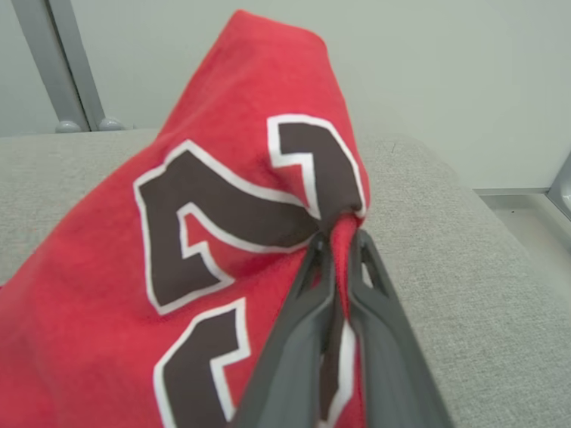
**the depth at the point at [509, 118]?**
Depth: 72.7 cm.

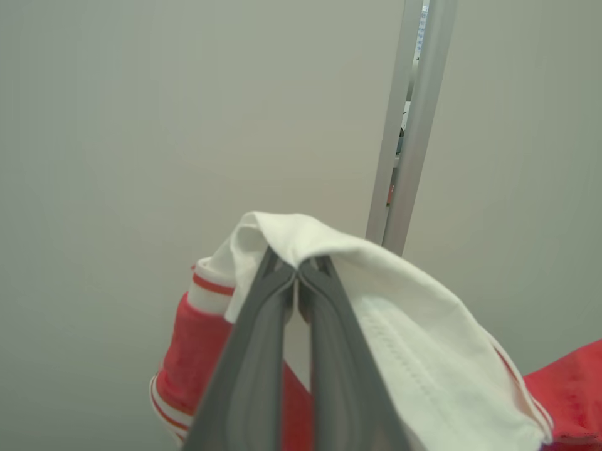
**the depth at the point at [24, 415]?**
Depth: 51.4 cm.

